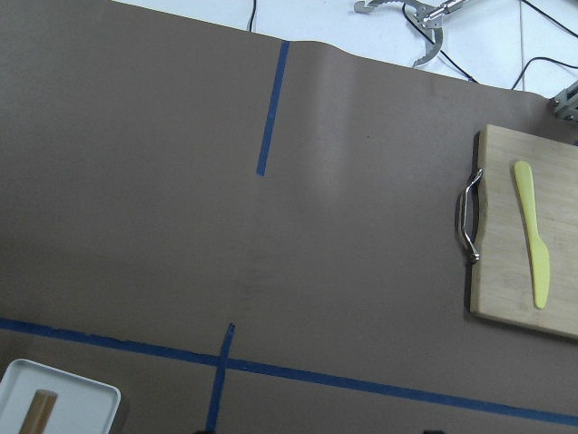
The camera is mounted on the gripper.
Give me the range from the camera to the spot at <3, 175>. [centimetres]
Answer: 44.9
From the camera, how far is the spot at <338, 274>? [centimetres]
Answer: 45.8
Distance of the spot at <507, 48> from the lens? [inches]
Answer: 28.3
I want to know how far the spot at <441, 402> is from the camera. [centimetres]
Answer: 42.8
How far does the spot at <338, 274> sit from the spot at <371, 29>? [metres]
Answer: 0.455
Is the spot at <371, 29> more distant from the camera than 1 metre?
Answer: No.
